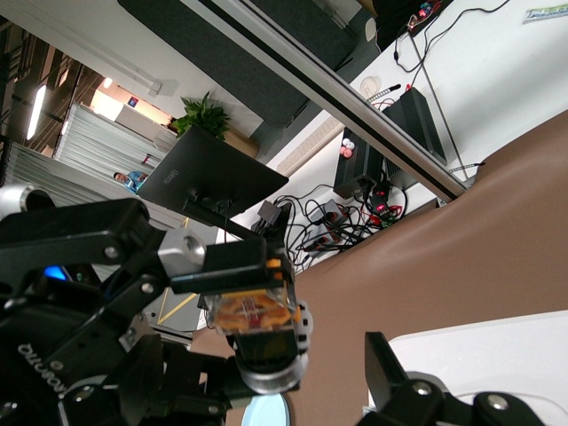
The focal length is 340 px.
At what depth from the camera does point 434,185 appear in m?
0.610

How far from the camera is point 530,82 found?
0.645 meters

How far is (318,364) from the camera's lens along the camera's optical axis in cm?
76.5

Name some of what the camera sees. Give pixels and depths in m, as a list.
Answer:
- switch [256, 319]: 0.221 m

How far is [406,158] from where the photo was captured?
565mm

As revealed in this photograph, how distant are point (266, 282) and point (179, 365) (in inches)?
4.32

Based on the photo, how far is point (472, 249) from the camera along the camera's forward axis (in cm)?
58.6

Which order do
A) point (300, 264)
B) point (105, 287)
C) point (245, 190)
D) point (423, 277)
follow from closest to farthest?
1. point (105, 287)
2. point (423, 277)
3. point (300, 264)
4. point (245, 190)

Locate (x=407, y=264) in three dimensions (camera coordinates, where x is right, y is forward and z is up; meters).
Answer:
(0.242, 0.681, -0.100)

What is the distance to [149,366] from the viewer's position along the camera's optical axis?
5.32 inches

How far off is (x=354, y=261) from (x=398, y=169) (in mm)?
233

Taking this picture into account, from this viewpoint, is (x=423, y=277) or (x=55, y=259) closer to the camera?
(x=55, y=259)

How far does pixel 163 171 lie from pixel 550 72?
96.3cm

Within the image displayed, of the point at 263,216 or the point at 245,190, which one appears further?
the point at 263,216

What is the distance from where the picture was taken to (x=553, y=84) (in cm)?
60.7

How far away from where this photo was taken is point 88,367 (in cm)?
21.7

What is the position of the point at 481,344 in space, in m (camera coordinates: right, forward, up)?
(0.212, 0.370, -0.142)

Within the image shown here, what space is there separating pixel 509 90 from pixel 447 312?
18.03 inches
